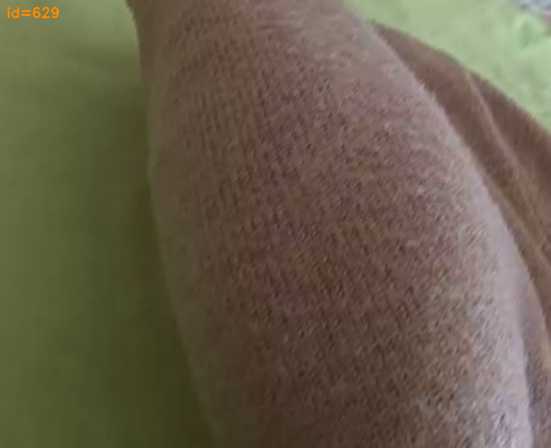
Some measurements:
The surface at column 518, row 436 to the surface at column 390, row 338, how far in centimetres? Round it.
3
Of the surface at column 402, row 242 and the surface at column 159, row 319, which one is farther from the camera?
surface at column 159, row 319
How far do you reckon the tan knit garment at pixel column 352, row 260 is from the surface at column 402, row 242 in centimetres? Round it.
1
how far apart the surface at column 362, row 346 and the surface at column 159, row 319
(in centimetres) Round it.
12
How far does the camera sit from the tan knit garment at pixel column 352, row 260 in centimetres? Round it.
8
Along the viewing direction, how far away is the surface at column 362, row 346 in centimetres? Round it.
8
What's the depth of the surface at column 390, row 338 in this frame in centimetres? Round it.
8
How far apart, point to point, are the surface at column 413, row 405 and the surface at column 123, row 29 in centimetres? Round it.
26
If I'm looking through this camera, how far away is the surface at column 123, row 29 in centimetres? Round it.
26
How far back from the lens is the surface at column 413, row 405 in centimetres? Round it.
7
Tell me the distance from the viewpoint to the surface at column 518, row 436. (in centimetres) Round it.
7
